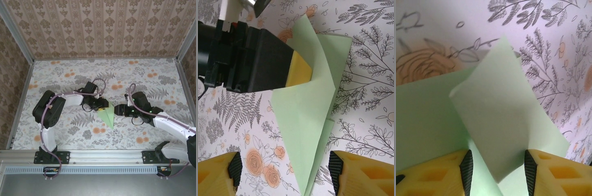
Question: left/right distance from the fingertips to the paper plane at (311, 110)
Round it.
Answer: right by 0.03 meters

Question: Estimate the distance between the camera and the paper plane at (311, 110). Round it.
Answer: approx. 0.19 meters

